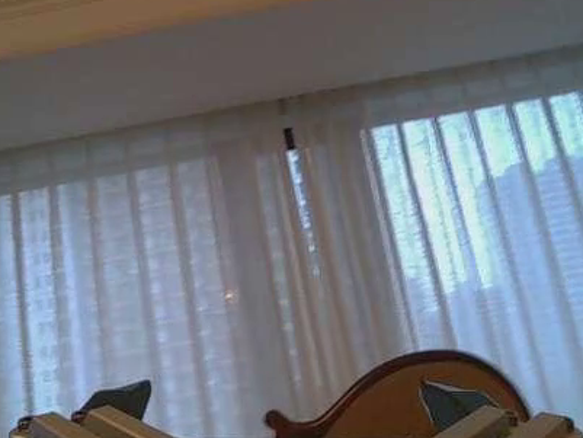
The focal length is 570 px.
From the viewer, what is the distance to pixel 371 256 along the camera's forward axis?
2.510 meters

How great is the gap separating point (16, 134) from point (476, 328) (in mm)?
2075

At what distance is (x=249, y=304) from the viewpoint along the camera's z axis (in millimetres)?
2443

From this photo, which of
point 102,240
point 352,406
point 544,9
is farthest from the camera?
point 102,240

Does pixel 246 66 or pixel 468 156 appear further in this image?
pixel 468 156

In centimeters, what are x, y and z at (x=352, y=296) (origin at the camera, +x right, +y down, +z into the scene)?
(26.3, 33.5, 245.9)

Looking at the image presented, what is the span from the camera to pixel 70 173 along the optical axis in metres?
2.617

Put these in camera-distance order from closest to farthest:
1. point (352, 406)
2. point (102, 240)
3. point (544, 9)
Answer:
1. point (352, 406)
2. point (544, 9)
3. point (102, 240)

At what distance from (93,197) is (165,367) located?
85.1 cm

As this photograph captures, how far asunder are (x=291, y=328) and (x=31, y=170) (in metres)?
1.423

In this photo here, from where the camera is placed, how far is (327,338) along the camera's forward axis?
2.403m

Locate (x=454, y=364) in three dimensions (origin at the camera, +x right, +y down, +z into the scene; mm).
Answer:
(512, 459, 1786)

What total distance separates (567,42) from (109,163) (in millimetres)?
2018

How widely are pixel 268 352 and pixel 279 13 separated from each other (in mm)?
1329

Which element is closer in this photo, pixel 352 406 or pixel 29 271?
pixel 352 406

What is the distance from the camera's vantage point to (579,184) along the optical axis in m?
2.543

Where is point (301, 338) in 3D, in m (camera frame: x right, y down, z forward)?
(0.043, 0.510, 2.402)

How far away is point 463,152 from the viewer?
102.92 inches

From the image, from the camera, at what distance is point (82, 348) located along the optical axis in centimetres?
239.7

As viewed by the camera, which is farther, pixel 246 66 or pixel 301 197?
pixel 301 197

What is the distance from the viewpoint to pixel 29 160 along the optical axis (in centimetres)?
263.8

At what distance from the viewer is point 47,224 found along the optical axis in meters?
2.554

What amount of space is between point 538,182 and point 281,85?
120.4 centimetres
